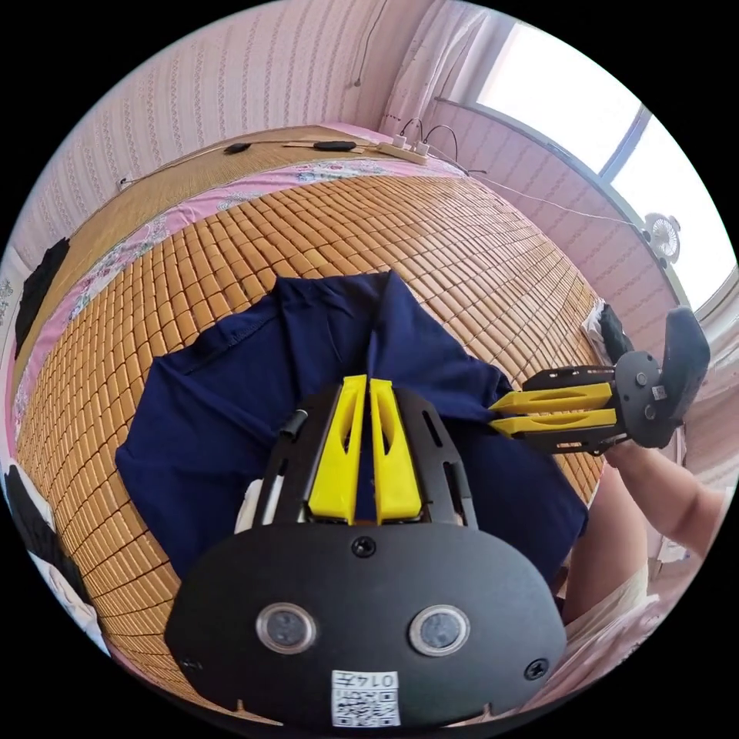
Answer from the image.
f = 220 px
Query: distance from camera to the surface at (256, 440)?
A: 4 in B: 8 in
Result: B
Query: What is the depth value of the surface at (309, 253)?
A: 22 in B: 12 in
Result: B
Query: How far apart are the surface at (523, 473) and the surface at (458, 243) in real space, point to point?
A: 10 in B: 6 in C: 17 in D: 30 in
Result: C
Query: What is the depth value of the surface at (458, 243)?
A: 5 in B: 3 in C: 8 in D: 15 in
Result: D
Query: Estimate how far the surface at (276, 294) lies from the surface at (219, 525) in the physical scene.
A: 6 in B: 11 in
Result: B
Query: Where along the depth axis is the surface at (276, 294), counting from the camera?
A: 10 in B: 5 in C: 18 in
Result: A
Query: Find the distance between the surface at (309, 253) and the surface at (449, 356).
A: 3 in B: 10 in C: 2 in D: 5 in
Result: B
